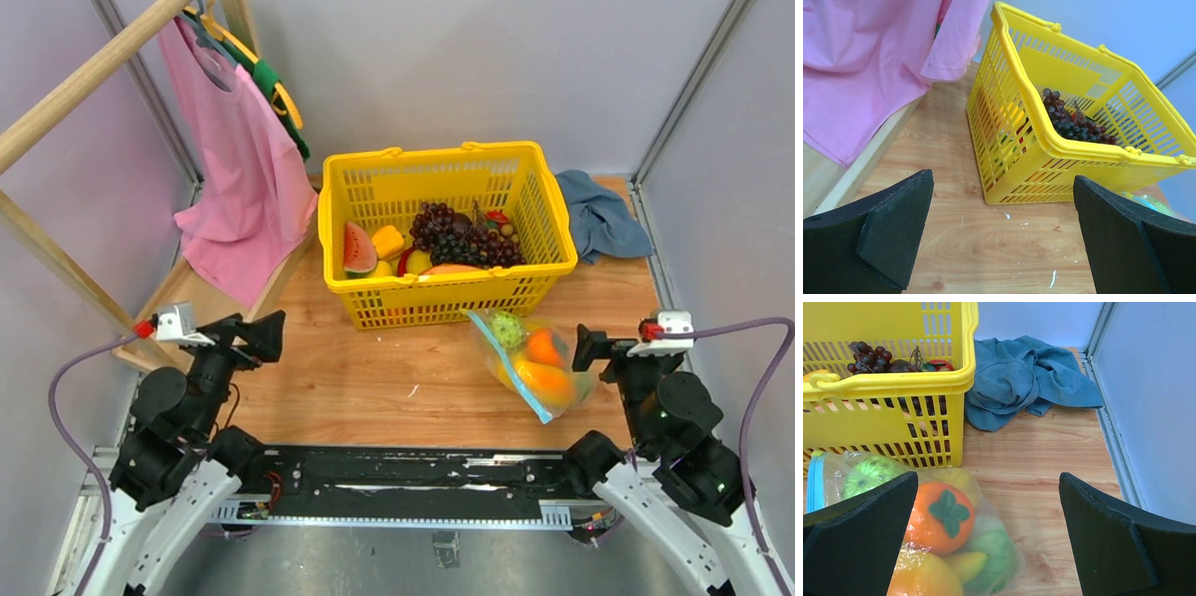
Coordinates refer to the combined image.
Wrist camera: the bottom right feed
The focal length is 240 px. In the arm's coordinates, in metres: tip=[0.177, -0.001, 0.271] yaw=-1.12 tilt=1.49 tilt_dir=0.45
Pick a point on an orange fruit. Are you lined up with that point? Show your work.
Orange fruit: pixel (941, 516)
Going straight down, the gripper lands at: (986, 545)
Offset right in the picture ≈ -0.048 m
Offset up in the picture ≈ 0.016 m
Picture right, in the arm's axes = (cos(yaw), sin(yaw)) = (cos(-1.12), sin(-1.12)) = (0.436, -0.900)
Picture up, in the arm's axes = (-sin(yaw), cos(yaw)) = (0.900, 0.436)
Move = offset right * picture right + offset up * picture up = -0.048 * (0.436, -0.900) + 0.016 * (0.900, 0.436) = (-0.007, 0.050) m
Target = tip + move = (0.177, -0.001) + (-0.007, 0.050) = (0.170, 0.049) m
Distance to move = sqrt((-0.007)^2 + 0.050^2) = 0.050 m
Lined up (within 0.02 m)? 0.050 >= 0.02, so no
